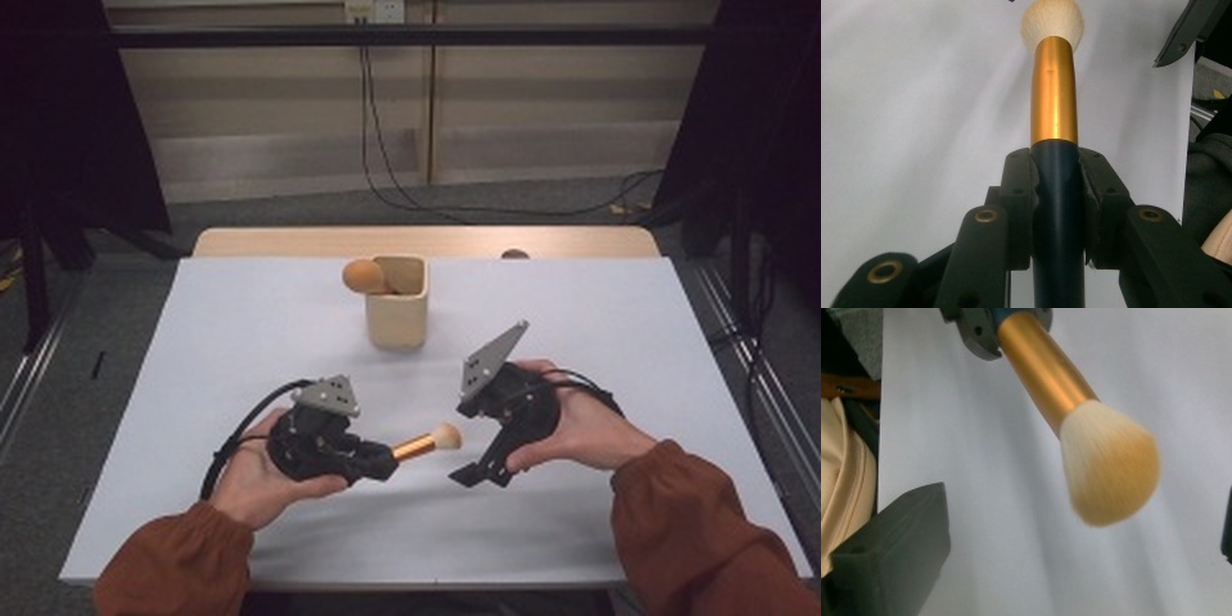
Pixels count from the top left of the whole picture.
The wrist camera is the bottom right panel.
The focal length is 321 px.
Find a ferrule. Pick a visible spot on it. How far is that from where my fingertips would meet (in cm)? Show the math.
Where the fingertips would meet: at (1081, 495), depth ≈ 11.2 cm
Ferrule: at (1042, 363), depth ≈ 10.7 cm
Ahead = object depth - fingertip depth = 10.7 - 11.2 = -0.5 cm
Right of the fingertips ≈ -1.3 cm
Down from the fingertips ≈ -4.5 cm
Total distance = sqrt(ahead^2 + right^2 + down^2) = sqrt((-0.5)^2 + (-1.3)^2 + (-4.5)^2) = 4.7 cm
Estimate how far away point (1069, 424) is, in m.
0.101
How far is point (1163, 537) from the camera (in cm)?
16.8
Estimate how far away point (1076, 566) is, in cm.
16.8
